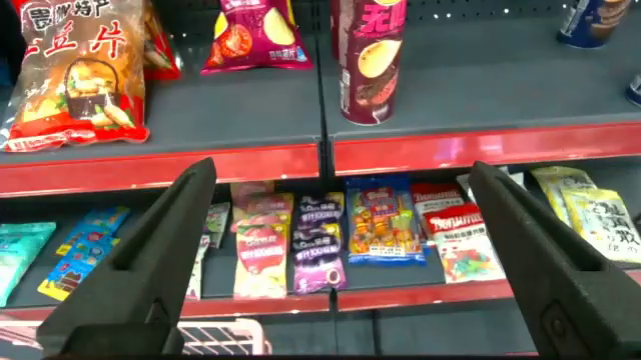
Looking through the camera, point x=122, y=270 is about 78 mm away.
Looking through the camera, point x=224, y=113 is about 411 mm away.
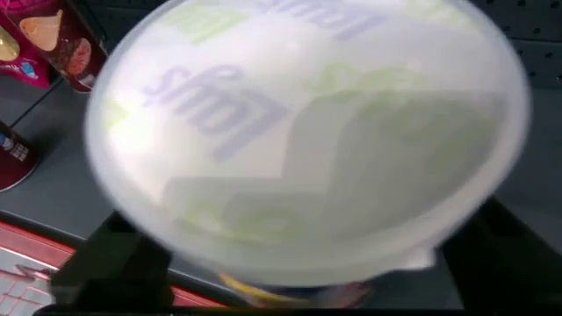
Looking through the camera, point x=531, y=171 is about 264 mm away.
Looking through the camera, point x=15, y=81 is about 417 mm away.
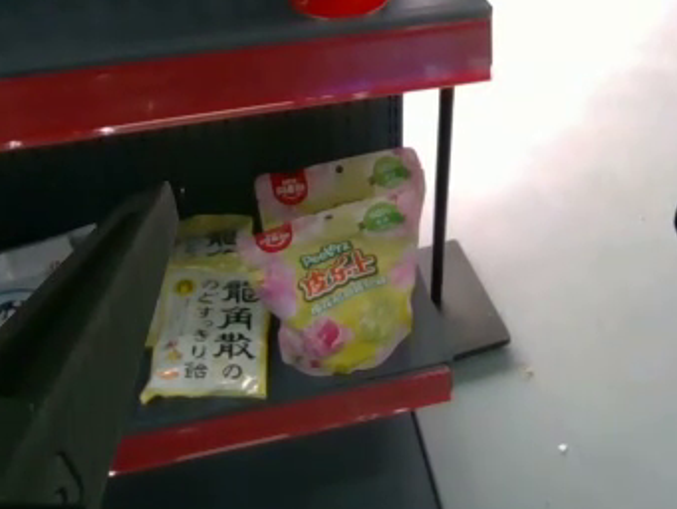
Looking through the camera, point x=78, y=14 is about 434 mm away.
Looking through the camera, point x=70, y=16 is about 432 mm away.
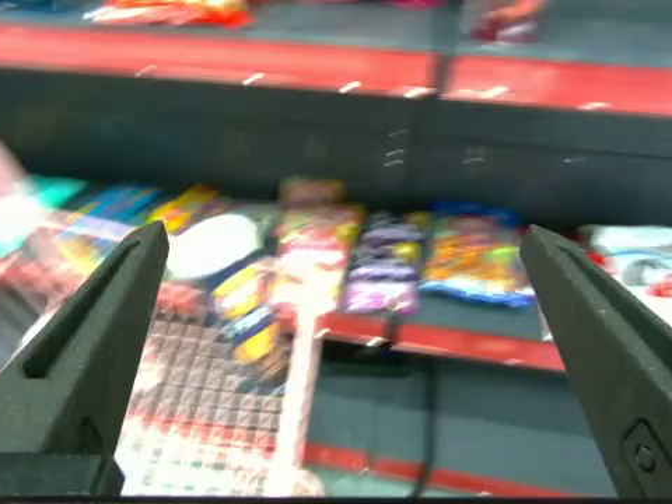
Looking through the camera, point x=371, y=388 is about 1069 mm away.
Looking through the camera, point x=406, y=406 is about 1045 mm away.
